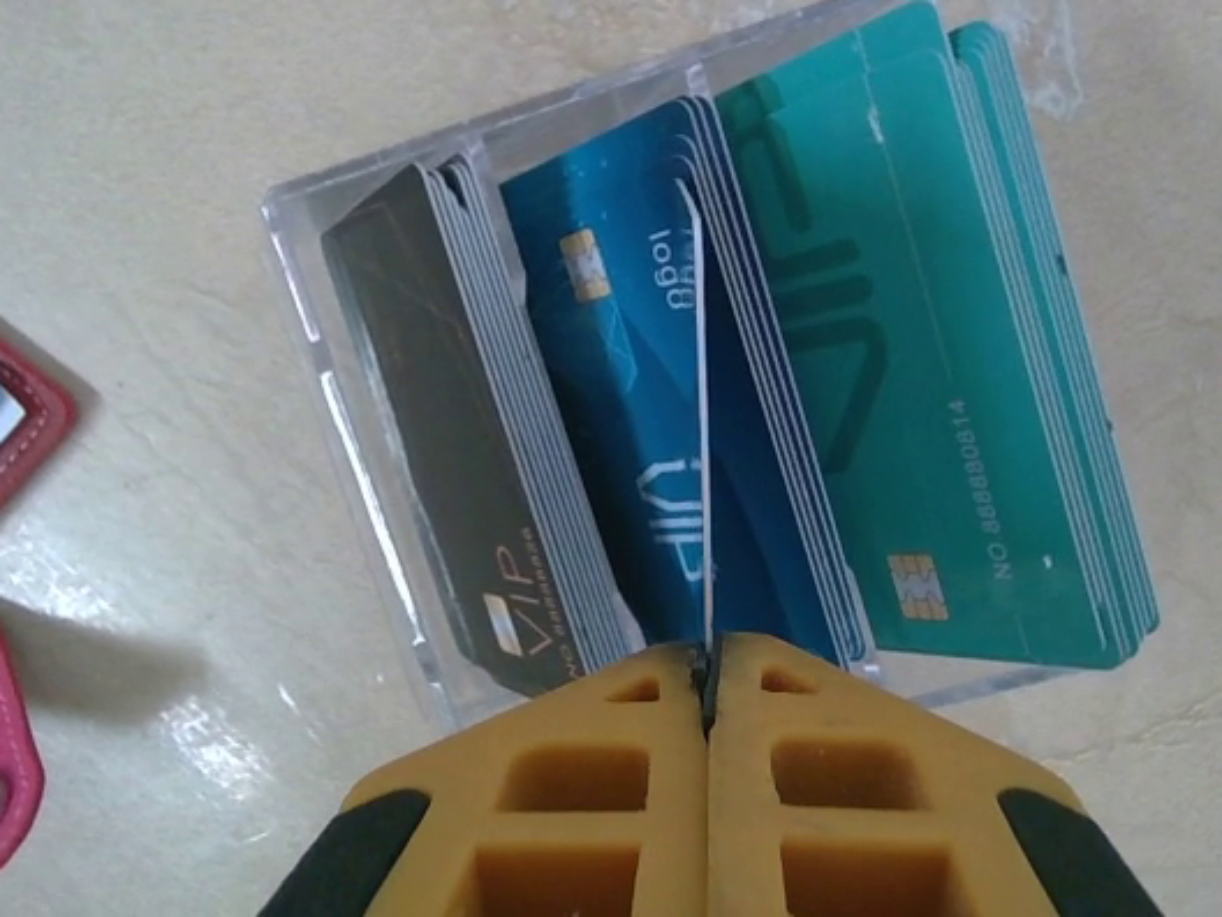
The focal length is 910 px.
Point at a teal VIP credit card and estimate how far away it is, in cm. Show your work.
Pixel: (982, 545)
Endpoints: (846, 35), (1026, 660)
Size in pixels = sqrt((1026 - 846)**2 + (660 - 35)**2) = 650 px
Real size ~ 9.2 cm
Depth = focal length * real size / size in pixels = 910 * 9.2 / 650 = 12.9 cm
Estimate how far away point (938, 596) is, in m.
0.138
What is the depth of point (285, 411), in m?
0.181
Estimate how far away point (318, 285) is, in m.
0.180
